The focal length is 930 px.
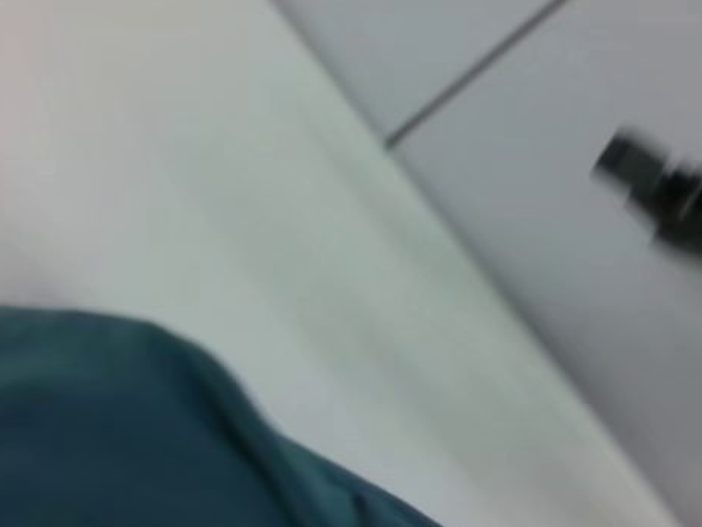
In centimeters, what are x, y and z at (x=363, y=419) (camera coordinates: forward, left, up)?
(44.0, -0.6, -7.4)

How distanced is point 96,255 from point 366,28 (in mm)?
282

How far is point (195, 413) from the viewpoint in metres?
0.341

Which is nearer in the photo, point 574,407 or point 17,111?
point 17,111

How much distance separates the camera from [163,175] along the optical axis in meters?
0.437

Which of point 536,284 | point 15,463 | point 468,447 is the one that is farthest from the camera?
point 536,284

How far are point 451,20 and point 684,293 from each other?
20.9cm

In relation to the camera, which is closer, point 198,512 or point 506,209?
point 198,512

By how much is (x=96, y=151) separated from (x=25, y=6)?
3.28 inches

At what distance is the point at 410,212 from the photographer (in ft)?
1.901

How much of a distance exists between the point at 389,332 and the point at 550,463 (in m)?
0.125

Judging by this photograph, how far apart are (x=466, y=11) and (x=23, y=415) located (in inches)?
14.60

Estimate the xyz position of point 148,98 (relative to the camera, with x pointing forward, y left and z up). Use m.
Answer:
(0.462, 0.101, 0.083)

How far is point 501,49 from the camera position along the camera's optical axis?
55.4cm

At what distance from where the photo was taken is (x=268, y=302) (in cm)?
44.0

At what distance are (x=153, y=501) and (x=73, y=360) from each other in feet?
0.187

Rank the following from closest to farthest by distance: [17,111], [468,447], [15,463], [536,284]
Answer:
[15,463], [17,111], [468,447], [536,284]

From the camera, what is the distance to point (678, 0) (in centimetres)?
50.3

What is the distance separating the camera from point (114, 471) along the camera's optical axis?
1.004ft

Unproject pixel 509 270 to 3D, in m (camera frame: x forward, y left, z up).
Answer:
(0.598, -0.100, -0.005)

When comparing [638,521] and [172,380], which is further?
[638,521]

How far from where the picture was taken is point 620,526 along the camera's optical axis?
54.4cm

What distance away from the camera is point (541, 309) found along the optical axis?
597 millimetres
